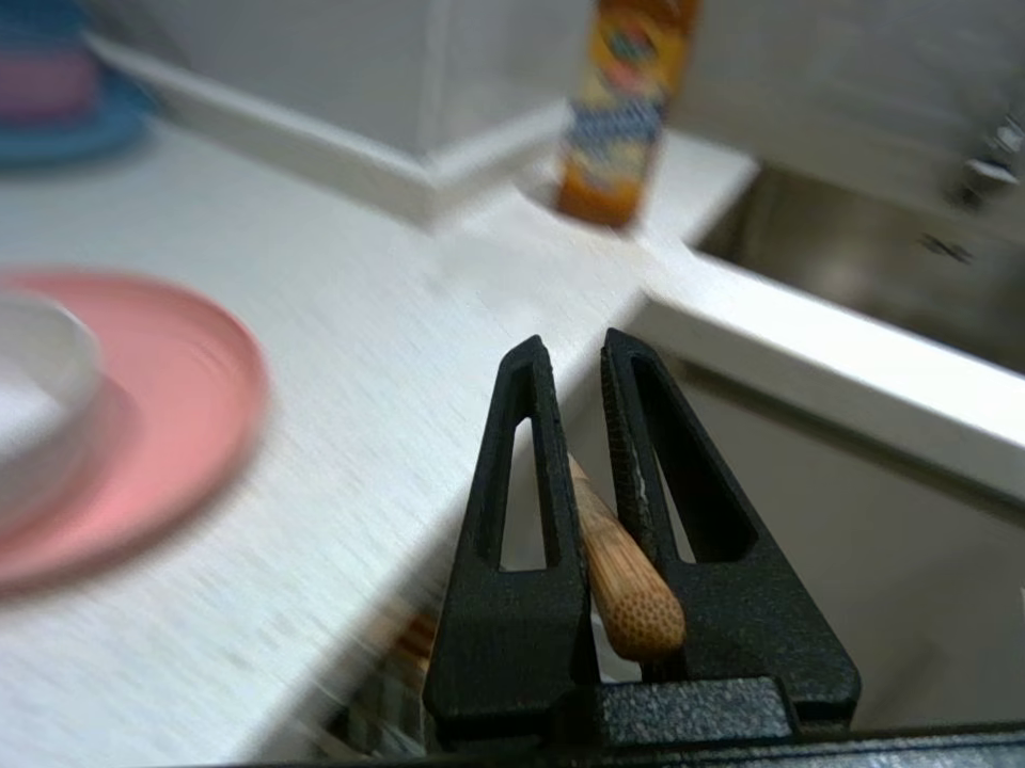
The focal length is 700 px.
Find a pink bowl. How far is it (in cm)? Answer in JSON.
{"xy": [8, 86], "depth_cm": 48.0}
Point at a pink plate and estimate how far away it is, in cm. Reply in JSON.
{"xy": [184, 398], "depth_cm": 32.0}
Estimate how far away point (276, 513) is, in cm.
29.4
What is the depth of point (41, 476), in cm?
24.7
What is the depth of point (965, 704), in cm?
60.2
